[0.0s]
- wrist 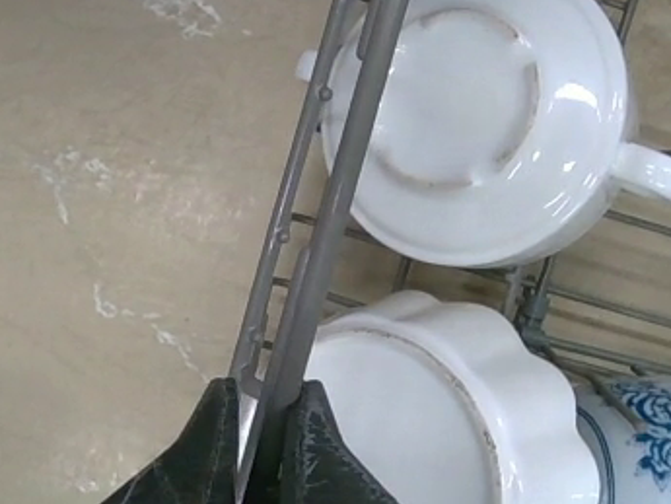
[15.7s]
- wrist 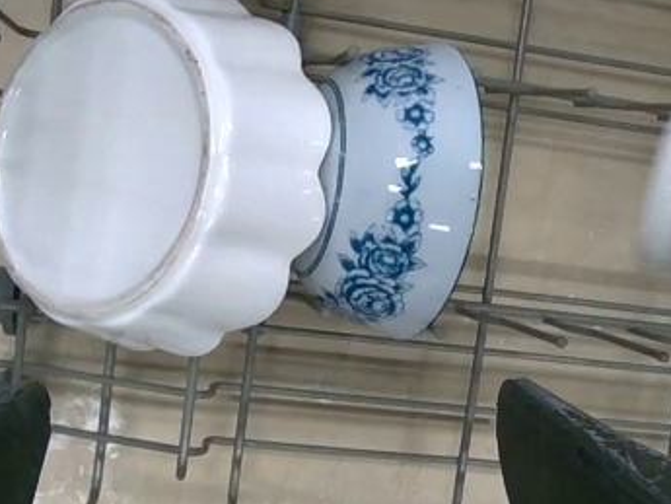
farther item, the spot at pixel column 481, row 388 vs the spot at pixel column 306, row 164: the spot at pixel column 481, row 388
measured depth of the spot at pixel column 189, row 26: 242 mm
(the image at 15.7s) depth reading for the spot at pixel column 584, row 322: 406 mm
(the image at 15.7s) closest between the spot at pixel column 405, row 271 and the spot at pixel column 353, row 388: the spot at pixel column 405, row 271
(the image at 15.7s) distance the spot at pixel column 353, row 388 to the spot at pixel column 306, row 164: 167 mm
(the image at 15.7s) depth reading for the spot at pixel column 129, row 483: 374 mm
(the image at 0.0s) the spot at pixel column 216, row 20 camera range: 351 mm
